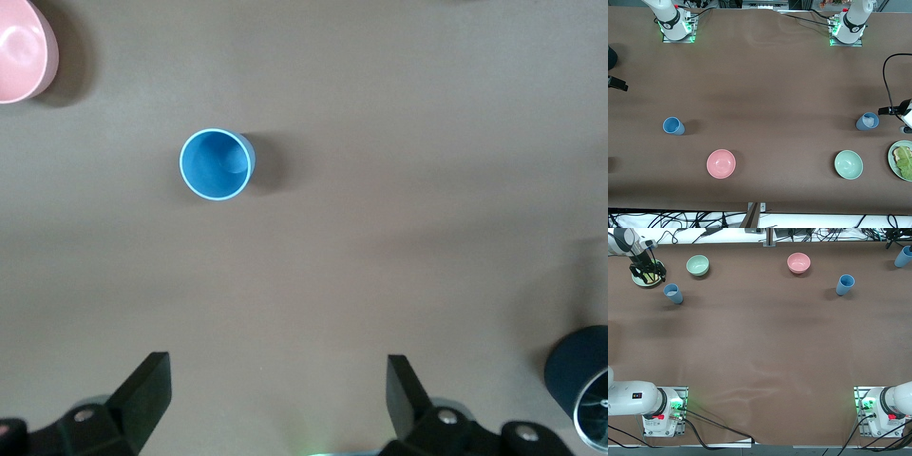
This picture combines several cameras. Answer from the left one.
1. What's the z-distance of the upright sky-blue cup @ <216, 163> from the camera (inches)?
20
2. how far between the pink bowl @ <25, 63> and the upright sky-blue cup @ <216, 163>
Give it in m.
0.27
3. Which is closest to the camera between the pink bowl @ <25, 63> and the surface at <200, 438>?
pink bowl @ <25, 63>
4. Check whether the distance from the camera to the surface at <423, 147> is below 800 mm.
Yes
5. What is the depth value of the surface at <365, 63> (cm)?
46
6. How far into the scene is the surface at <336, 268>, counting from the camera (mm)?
549
